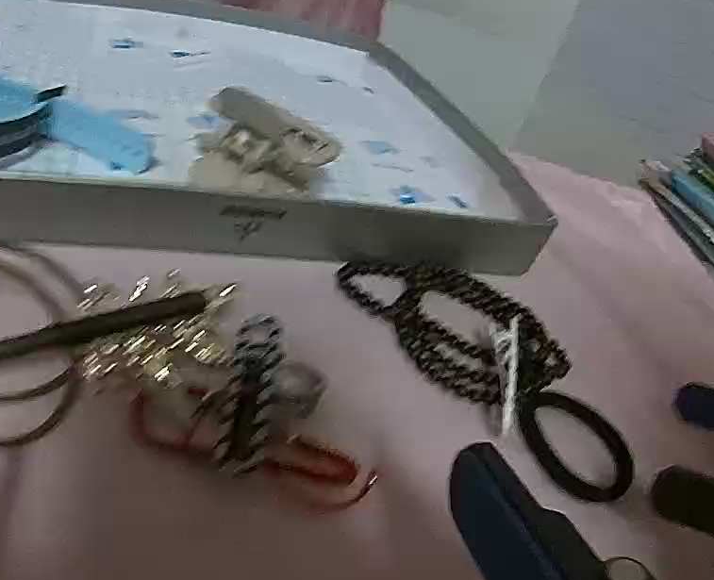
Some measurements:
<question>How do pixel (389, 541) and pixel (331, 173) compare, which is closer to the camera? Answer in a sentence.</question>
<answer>It looks like pixel (389, 541) is nearer.</answer>
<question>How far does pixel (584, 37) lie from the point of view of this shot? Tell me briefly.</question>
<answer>Estimated at 42.3 inches.</answer>
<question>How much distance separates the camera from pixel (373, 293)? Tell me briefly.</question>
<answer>About 9.3 inches from the camera.</answer>
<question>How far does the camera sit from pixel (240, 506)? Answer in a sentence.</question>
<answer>I'd estimate 5.7 inches.</answer>
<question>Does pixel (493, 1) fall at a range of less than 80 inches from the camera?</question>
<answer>Yes.</answer>
